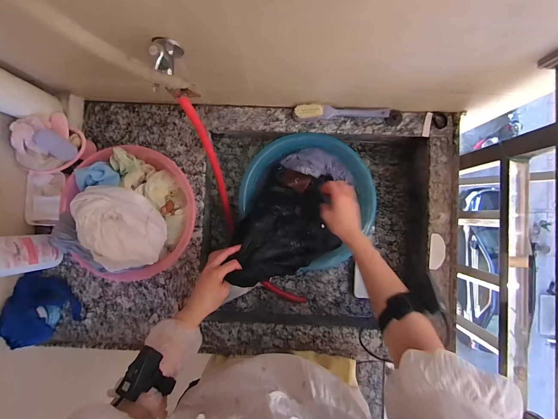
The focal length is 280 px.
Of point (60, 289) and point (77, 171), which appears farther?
point (60, 289)

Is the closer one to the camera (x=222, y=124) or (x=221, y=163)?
(x=222, y=124)

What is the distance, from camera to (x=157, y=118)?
2.291 feet

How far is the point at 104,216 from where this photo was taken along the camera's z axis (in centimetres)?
51.1

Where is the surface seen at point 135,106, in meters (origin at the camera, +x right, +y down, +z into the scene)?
(-0.355, -0.256, 0.705)

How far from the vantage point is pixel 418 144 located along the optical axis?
81.2 cm

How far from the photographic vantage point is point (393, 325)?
1.534 feet

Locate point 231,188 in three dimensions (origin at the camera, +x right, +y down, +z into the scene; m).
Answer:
(-0.142, -0.064, 0.859)

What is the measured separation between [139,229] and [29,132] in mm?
322

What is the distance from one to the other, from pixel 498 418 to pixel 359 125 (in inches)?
23.03

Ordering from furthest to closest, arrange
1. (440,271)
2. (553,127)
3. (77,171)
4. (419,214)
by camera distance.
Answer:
(419,214), (440,271), (77,171), (553,127)

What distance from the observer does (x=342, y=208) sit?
0.593m

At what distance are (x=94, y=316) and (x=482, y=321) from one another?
964mm

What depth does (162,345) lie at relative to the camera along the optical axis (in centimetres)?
47.8

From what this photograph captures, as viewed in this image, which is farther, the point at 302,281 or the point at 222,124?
the point at 302,281

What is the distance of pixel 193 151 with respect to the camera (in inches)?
27.36

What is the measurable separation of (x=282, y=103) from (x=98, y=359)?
81.6 centimetres

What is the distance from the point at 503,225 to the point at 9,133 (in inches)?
39.48

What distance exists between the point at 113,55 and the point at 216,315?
61.2 cm

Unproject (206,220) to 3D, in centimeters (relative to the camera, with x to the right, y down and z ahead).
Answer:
(-21.2, 3.2, 82.9)

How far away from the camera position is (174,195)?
638mm

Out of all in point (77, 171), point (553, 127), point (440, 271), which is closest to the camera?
point (553, 127)

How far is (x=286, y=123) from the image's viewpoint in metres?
0.697
